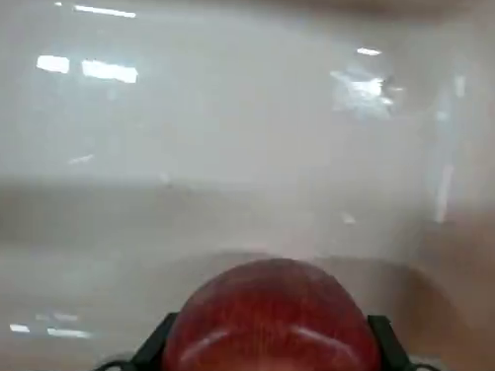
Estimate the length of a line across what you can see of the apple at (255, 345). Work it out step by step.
True size ≈ 6.1 cm
Edge pixels: (166, 345), (376, 345)
Size in the image = 376 − 166 = 210 px
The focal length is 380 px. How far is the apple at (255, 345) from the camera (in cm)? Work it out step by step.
Distance from the camera = focal length × true size ÷ size in the image = 380 × 6.1 ÷ 210 = 11.0 cm
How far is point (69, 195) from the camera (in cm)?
18.6
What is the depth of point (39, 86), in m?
0.178
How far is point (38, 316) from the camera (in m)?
0.193
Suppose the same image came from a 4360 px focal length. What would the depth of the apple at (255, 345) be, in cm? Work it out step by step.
Distance from the camera = focal length × true size ÷ size in the image = 4360 × 6.1 ÷ 210 = 126.6 cm
